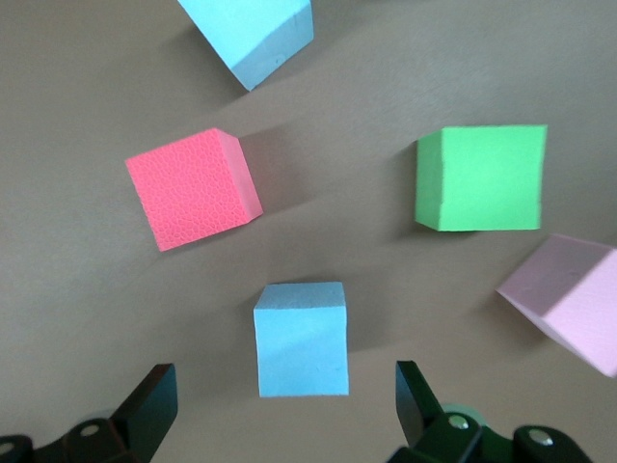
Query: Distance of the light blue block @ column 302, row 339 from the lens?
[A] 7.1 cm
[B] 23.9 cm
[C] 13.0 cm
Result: B
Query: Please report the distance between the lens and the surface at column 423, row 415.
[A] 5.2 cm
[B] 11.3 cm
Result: B
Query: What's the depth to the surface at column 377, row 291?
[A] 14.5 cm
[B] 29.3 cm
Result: B
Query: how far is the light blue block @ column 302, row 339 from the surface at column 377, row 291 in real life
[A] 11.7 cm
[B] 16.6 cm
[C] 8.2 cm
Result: C
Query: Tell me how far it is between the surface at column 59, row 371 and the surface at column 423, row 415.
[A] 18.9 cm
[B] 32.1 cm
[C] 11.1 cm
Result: B
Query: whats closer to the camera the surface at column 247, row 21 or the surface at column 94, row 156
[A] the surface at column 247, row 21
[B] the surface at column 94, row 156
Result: A
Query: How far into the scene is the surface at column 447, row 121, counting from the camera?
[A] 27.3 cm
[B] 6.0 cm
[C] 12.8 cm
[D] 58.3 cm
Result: A
